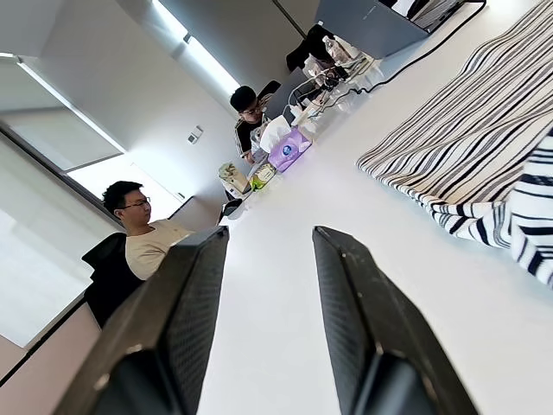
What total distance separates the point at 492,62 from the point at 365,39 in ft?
1.974

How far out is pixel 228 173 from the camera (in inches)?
47.56

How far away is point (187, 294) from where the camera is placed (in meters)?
0.061

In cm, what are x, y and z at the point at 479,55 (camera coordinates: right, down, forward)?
(22.3, -18.4, 28.6)

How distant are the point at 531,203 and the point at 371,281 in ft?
0.249

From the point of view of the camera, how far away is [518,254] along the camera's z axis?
0.338ft

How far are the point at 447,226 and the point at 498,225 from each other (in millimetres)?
33

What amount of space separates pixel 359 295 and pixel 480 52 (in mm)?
368

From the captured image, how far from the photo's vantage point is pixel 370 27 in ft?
2.172

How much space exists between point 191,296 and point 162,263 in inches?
0.52

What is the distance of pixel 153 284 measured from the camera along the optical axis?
6.3cm

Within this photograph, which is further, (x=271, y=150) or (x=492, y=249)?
(x=271, y=150)

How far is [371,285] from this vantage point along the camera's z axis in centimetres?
6.3

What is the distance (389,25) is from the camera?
60.3 cm

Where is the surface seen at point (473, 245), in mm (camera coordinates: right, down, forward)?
(110, 13, 148)

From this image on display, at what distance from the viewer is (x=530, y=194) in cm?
9.2

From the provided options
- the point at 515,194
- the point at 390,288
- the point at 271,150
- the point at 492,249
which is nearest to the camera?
the point at 390,288

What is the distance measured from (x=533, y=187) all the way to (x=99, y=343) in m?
0.136

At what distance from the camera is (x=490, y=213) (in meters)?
0.123

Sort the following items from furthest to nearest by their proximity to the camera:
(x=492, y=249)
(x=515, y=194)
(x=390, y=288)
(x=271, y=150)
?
1. (x=271, y=150)
2. (x=492, y=249)
3. (x=515, y=194)
4. (x=390, y=288)

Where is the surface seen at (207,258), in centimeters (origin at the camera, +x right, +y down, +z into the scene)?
(-2.1, 1.0, 7.7)

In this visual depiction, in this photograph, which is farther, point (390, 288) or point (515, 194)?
point (515, 194)
